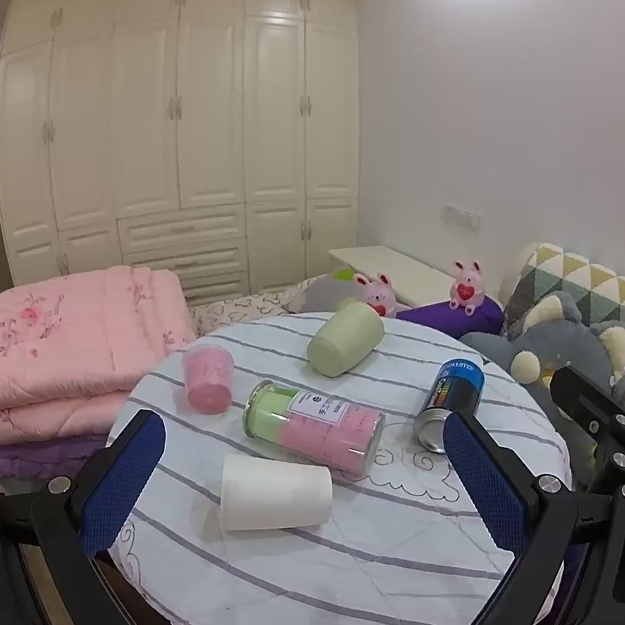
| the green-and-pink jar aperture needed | 2.5 in |
